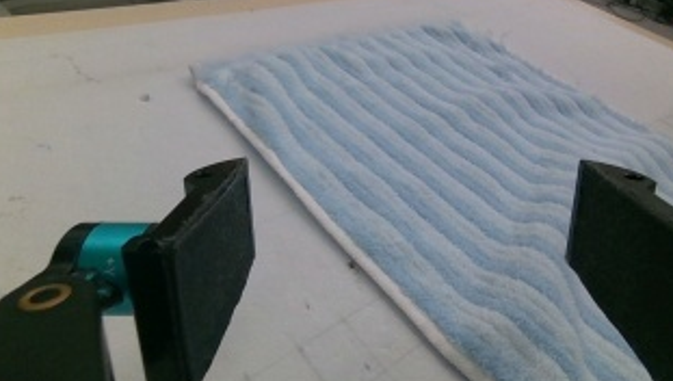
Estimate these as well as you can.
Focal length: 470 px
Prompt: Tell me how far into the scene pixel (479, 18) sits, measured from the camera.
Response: 46.4 centimetres or so.

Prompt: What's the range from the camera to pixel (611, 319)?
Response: 8.6 centimetres or so.

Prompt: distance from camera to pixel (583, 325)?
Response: 18.7 centimetres or so.

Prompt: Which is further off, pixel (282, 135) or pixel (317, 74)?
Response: Pixel (317, 74) lies farther out.

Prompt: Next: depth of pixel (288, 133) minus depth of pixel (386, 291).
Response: Approximately 7.1 centimetres.

